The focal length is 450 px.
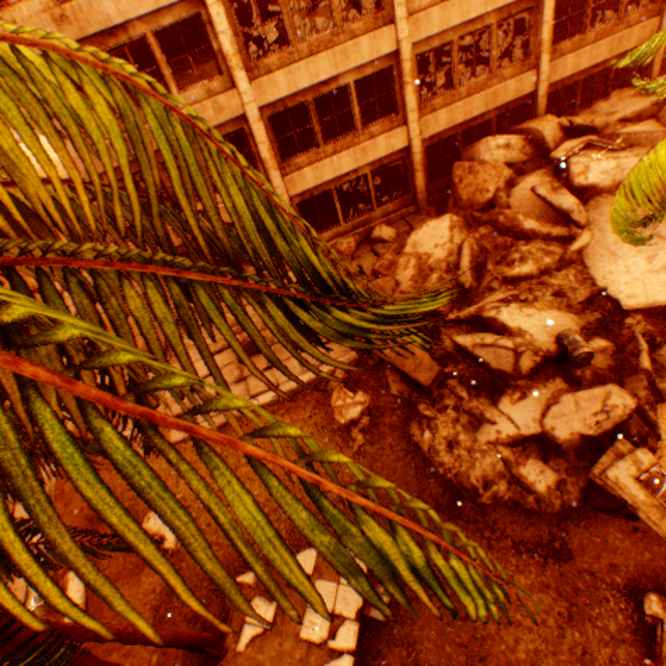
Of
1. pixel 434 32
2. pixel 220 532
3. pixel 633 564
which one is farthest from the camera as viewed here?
pixel 434 32

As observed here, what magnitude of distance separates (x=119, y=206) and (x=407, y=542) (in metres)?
2.07

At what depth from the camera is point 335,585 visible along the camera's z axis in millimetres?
9535

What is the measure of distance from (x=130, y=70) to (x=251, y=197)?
3.09 feet

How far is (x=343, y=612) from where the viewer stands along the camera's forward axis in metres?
9.22

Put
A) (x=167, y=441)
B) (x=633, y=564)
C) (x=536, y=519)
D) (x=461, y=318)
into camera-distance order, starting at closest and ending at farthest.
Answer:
(x=167, y=441) < (x=633, y=564) < (x=536, y=519) < (x=461, y=318)

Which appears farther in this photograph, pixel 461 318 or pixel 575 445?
pixel 461 318

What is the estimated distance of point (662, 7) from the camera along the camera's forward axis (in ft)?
51.7

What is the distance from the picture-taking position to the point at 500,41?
18417 millimetres

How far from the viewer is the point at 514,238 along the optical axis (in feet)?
45.3

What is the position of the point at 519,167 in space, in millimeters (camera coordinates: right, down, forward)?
(6354, -5725, 15483)

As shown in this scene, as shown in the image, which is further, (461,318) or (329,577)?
(461,318)

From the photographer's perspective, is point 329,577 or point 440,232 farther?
point 440,232

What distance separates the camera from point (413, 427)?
11.8 metres

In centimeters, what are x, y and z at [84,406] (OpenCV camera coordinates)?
(-62, 18, 109)

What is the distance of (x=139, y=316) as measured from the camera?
7.13 feet

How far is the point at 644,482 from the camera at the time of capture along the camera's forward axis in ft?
32.1

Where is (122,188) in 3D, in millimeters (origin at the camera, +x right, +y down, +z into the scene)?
(-1640, -1130, 3348)

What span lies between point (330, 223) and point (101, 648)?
14644 mm

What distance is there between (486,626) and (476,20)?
16041mm

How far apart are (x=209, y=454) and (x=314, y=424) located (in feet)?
36.4

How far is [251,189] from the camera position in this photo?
8.39 ft

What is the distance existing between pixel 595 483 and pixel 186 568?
9.36m
